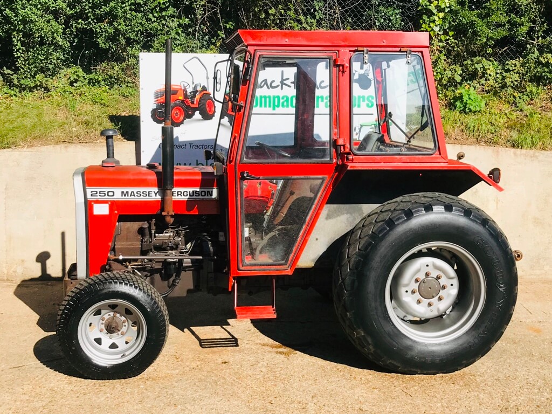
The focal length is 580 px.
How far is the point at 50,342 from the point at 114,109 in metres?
4.16

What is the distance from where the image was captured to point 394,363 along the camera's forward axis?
3.98m

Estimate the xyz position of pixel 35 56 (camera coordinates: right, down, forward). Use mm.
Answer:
(-3693, -2317, 8922)

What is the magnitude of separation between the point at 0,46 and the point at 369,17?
5934 mm

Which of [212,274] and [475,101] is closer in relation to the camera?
[212,274]

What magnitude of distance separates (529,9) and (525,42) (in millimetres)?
496

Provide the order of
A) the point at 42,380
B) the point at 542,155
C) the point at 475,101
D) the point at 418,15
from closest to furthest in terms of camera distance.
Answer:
the point at 42,380, the point at 542,155, the point at 475,101, the point at 418,15

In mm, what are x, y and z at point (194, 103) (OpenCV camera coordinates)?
(-958, -1211, 6805)

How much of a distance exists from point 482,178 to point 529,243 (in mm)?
2696

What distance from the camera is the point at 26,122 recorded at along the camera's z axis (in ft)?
23.1

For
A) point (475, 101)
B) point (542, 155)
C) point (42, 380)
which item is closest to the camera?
point (42, 380)

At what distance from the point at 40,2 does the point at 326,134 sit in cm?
690

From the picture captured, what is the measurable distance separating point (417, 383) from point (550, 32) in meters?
7.43

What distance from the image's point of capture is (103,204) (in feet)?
14.1

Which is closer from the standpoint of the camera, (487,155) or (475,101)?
(487,155)

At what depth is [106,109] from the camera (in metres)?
7.90

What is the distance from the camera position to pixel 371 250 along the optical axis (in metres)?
3.88

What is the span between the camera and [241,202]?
160 inches

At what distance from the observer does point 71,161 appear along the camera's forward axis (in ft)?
20.6

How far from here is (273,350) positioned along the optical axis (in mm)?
4500

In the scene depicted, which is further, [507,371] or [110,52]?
[110,52]

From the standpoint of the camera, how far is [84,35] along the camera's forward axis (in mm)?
9578

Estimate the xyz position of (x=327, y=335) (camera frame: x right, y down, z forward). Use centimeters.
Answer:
(43, 106, 480)
